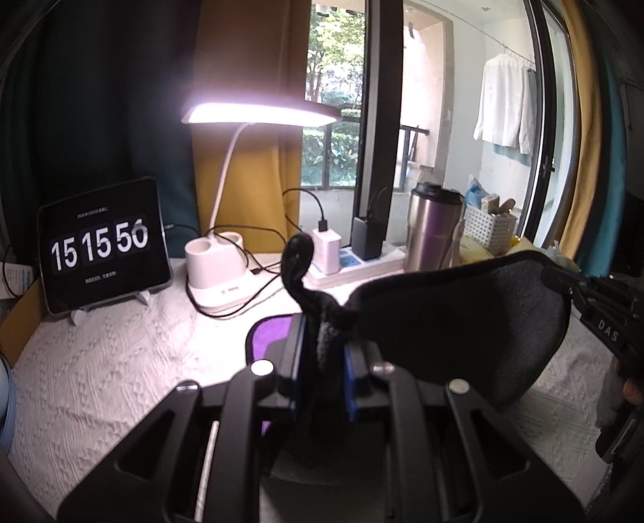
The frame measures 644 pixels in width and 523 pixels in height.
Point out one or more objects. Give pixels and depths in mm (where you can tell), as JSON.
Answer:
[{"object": "lit desk lamp", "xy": [258, 115], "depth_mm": 183}, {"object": "towel", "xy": [463, 322], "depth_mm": 148}, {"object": "table", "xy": [121, 362], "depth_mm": 201}, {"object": "clock display", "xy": [101, 246]}]

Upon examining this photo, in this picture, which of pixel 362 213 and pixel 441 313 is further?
pixel 362 213

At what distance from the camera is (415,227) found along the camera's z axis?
0.363m

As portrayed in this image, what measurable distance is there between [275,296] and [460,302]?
0.259 m

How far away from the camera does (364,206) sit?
56.4cm

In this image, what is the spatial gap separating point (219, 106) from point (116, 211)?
0.930 ft

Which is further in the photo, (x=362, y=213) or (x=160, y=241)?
(x=362, y=213)

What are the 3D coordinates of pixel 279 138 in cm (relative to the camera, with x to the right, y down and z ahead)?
(-5.6, -16.8, 30.9)

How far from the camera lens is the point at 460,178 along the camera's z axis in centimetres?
206.9

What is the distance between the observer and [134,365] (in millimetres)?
205

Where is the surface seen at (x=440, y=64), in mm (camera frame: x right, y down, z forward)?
(1103, -1801, 1517)

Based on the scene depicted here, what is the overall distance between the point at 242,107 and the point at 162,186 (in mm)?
263

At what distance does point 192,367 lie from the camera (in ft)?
0.735

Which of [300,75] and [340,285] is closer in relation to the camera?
[300,75]

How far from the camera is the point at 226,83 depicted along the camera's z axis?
248 millimetres

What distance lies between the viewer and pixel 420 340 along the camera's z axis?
13.8 centimetres

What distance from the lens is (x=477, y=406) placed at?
0.055 m
